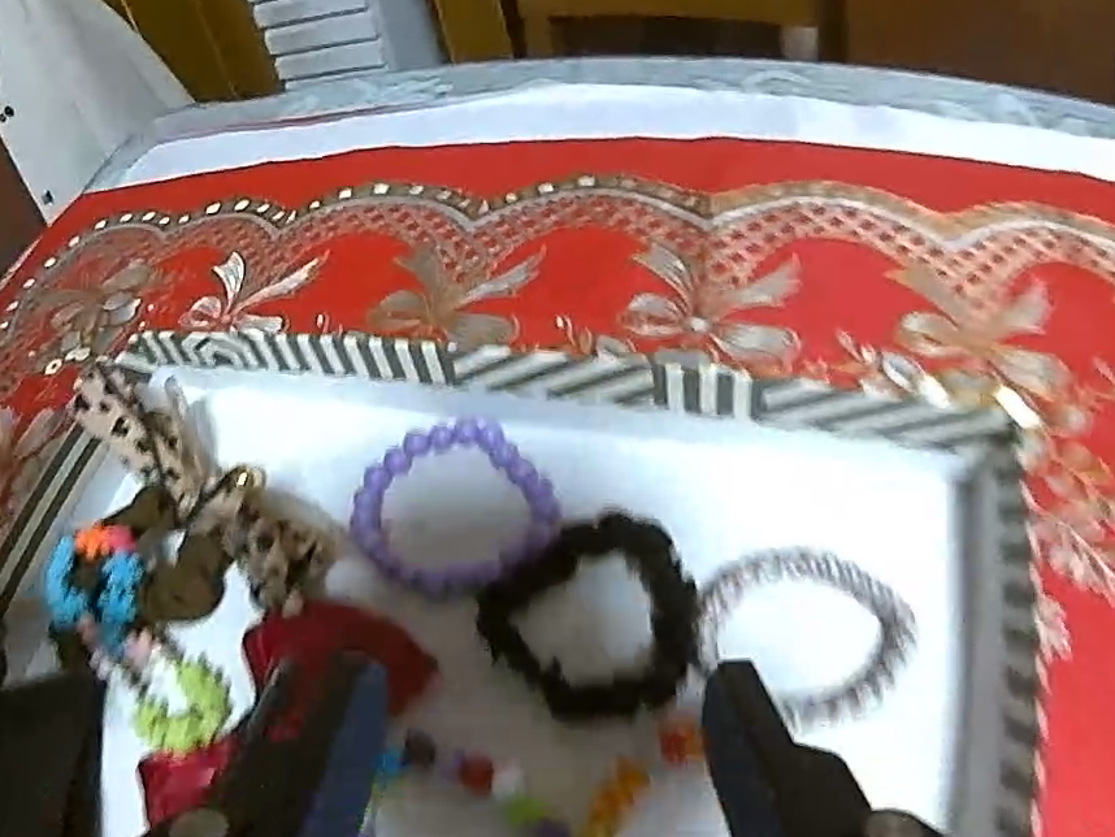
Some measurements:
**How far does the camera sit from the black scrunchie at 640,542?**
Roughly 0.237 metres from the viewpoint.

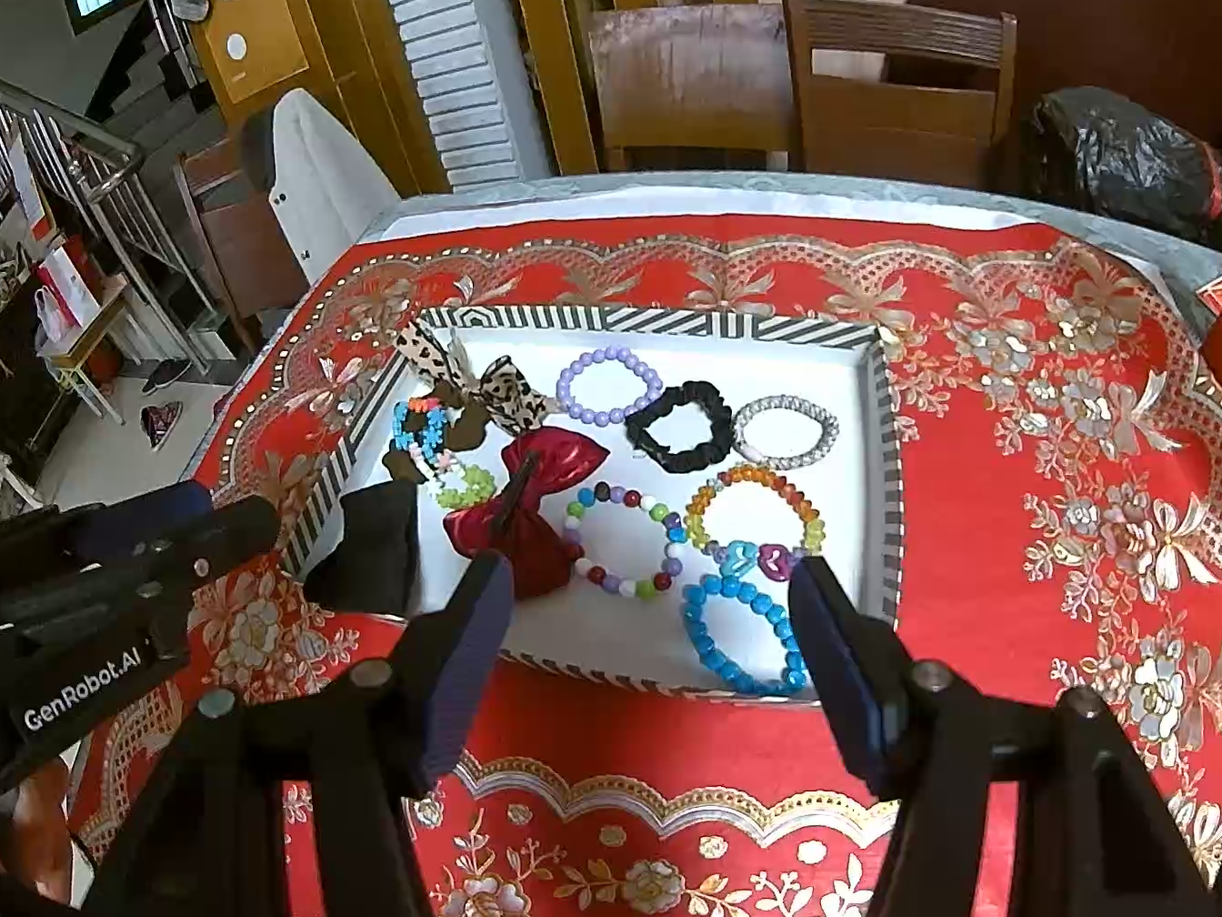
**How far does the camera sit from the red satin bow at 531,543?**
Roughly 0.288 metres from the viewpoint.

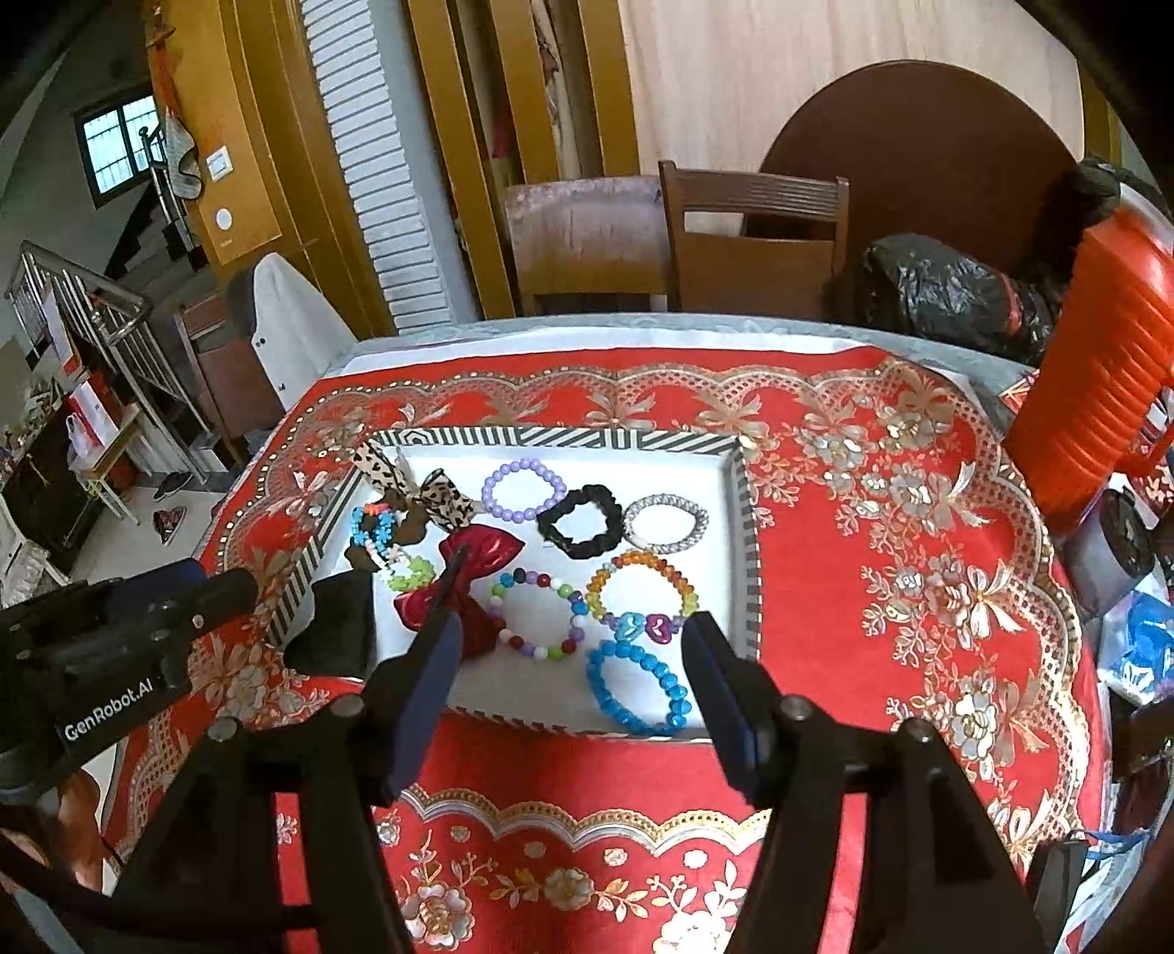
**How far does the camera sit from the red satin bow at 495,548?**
Roughly 0.322 metres from the viewpoint.

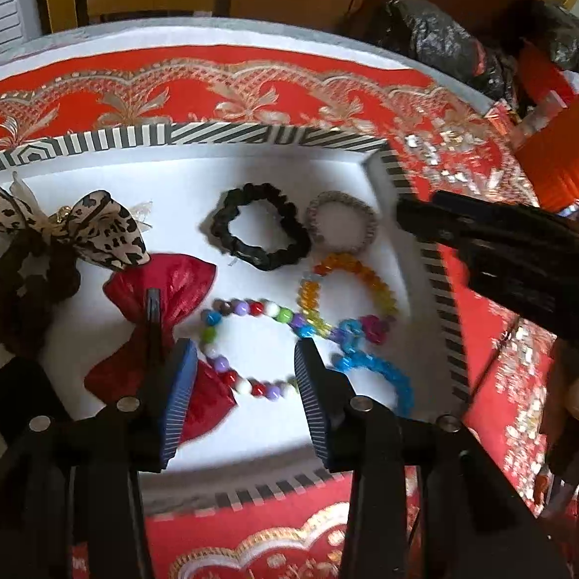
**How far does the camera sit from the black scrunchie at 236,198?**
Roughly 0.202 metres from the viewpoint.

